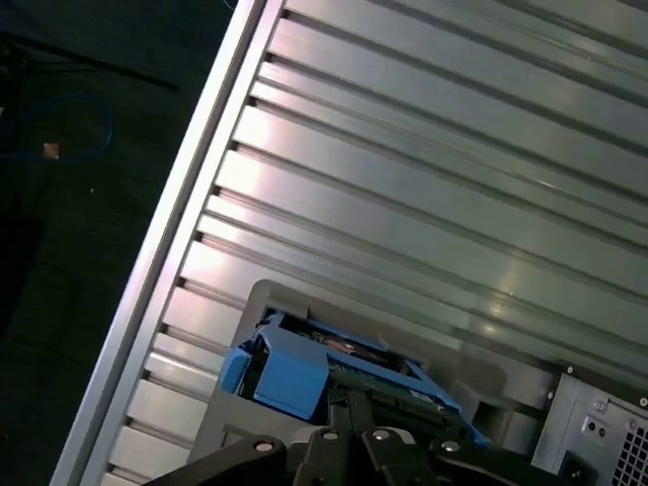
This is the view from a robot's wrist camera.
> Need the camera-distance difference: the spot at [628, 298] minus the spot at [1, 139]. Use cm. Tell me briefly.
Just about -78 cm.
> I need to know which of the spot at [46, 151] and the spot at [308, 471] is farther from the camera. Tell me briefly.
I think the spot at [46, 151].
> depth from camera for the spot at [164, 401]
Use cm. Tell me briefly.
The spot at [164, 401] sits about 32 cm away.
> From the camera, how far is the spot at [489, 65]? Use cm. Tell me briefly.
Estimated at 33 cm.
